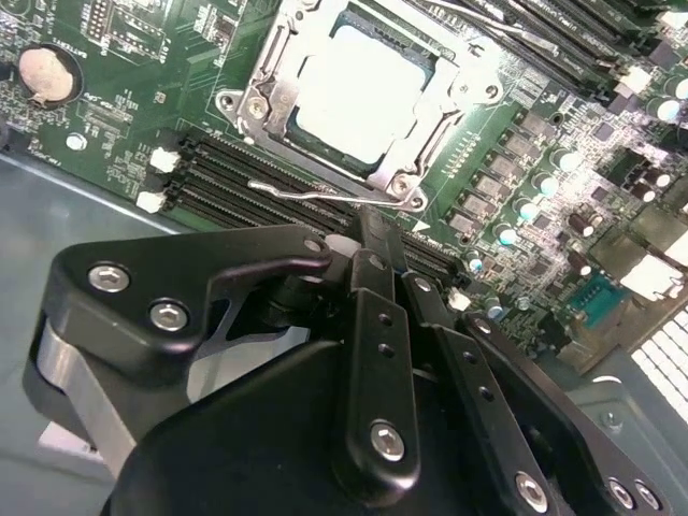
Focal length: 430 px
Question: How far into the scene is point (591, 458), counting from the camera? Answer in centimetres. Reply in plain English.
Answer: It's 8.2 cm away.

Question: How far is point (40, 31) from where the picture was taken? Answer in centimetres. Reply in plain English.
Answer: About 16.6 cm.

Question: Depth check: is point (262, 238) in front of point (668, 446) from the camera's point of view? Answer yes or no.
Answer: yes

